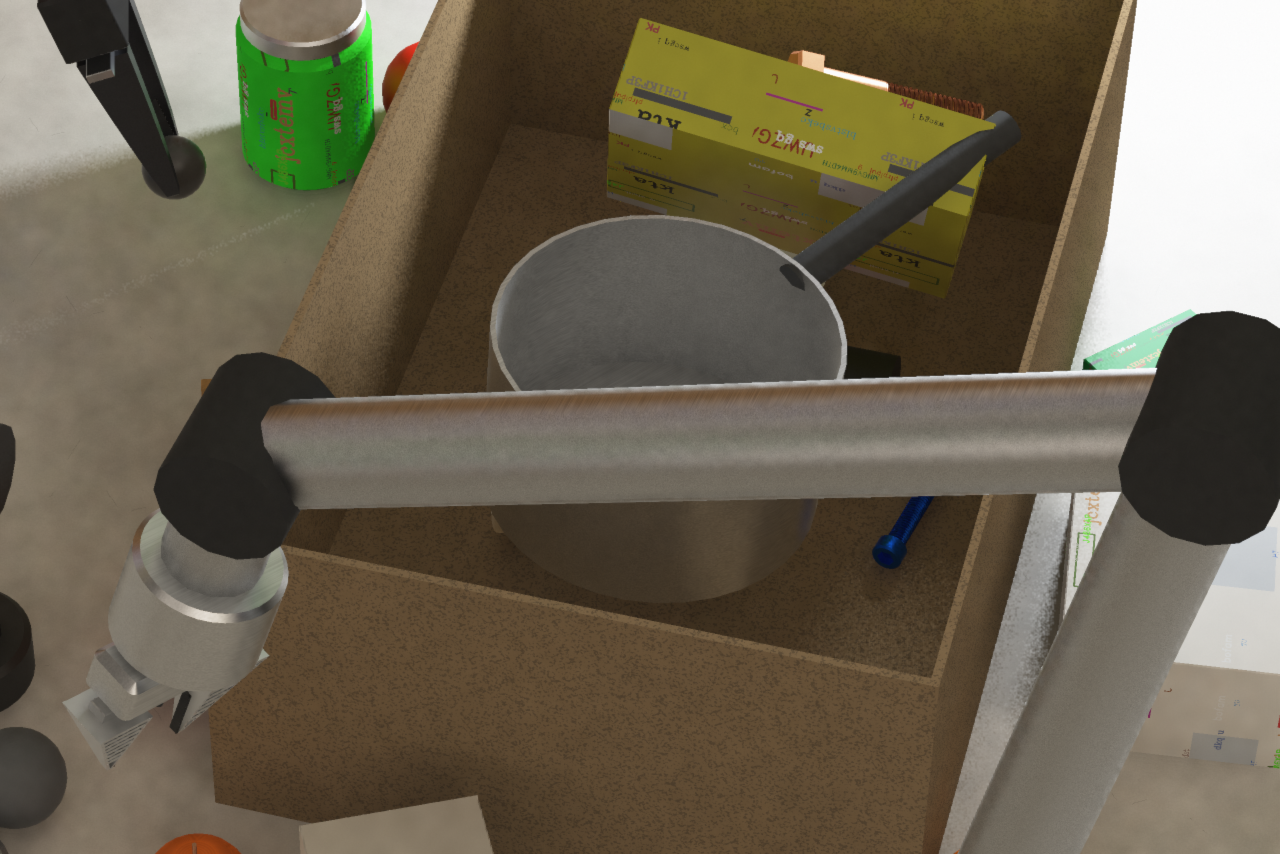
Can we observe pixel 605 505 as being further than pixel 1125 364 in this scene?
No

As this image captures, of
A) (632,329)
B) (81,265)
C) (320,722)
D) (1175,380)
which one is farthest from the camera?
(81,265)

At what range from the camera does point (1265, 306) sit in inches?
110.01

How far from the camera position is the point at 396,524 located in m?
2.643

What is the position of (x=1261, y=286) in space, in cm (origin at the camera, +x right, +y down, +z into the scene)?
(39.3, -8.9, 280.7)

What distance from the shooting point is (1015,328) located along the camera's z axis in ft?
9.092

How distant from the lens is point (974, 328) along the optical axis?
2.771m

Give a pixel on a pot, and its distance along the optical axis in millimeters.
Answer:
(686, 332), 2599 millimeters

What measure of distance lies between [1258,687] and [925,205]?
338mm

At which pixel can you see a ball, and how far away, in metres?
(29, 777), 2.440 metres

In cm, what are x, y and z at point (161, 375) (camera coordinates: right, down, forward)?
(-29.4, -3.2, 273.1)

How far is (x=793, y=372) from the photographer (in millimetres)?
2566

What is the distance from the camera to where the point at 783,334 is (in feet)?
8.399

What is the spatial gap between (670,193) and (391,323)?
18.7cm

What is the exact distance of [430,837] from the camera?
2354 millimetres

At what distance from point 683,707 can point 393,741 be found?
17.8 cm

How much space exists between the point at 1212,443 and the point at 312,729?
83.9 cm

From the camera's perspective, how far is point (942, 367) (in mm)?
2746
